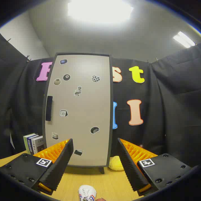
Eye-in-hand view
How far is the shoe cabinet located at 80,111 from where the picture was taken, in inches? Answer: Depth: 18.0 inches.
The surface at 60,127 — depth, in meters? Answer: 0.431 meters or so.
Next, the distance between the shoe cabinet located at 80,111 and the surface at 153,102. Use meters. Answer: It's about 0.834 meters.
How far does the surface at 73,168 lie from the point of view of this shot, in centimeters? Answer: 44.2 centimeters.
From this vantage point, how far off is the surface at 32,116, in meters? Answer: About 0.826 meters from the camera.
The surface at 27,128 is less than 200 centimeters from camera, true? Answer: yep
